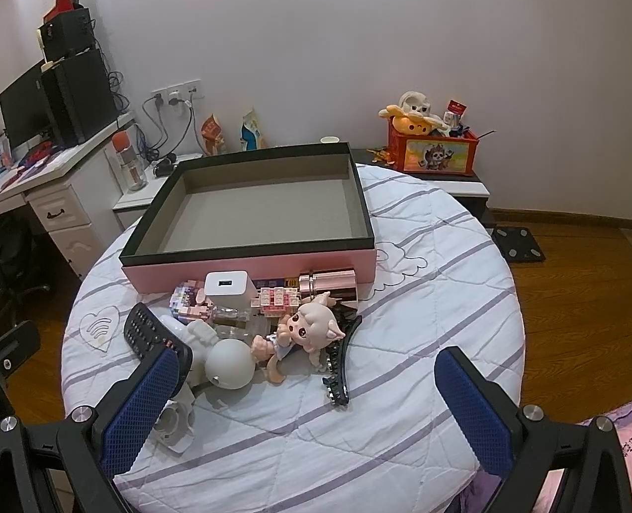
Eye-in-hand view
Can you see whether the spot at pixel <143, 347> or the spot at pixel <69, 247> is farther from the camera?
The spot at pixel <69, 247>
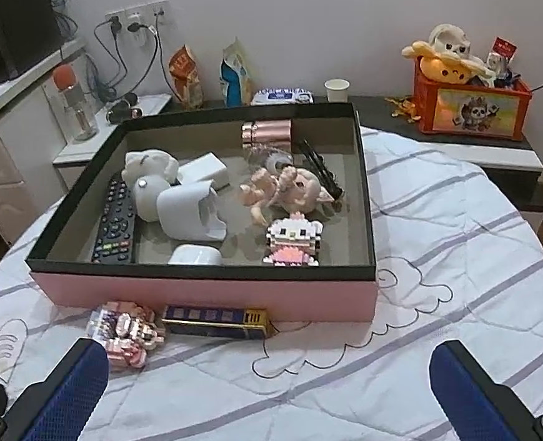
Can you see whether the spot at pixel <220, 203> or the spot at pixel <235, 340> is farther from the camera?
The spot at pixel <220, 203>
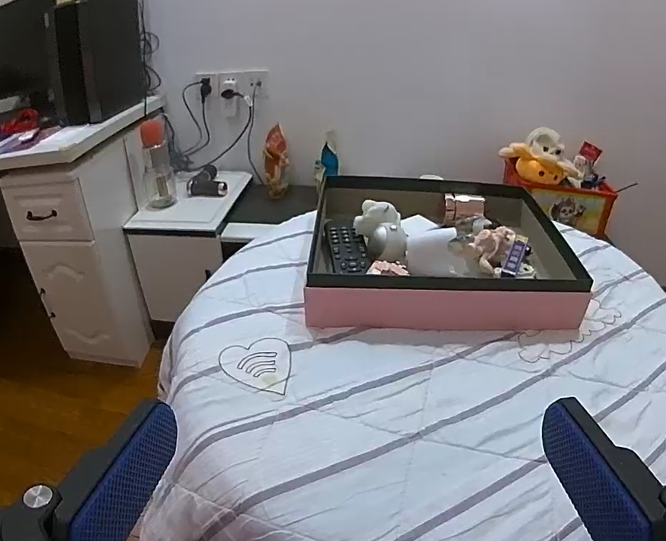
Can you see whether the spot at pixel <53, 381> or the spot at pixel <479, 534> is farther from the camera?
The spot at pixel <53, 381>
